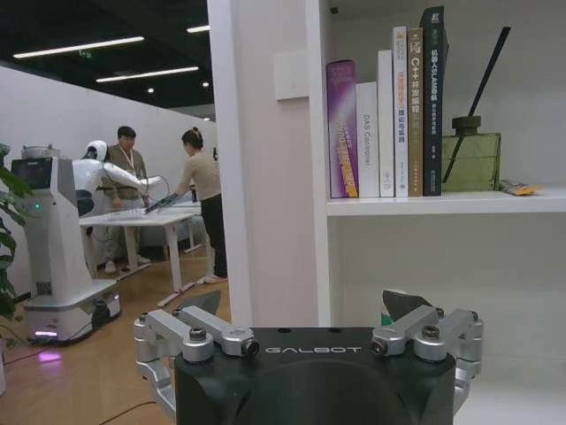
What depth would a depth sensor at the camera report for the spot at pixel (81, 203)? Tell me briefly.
I'd say 8.3 feet.

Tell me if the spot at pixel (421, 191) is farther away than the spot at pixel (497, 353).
no

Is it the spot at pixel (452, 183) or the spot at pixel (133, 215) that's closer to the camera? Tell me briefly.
the spot at pixel (452, 183)

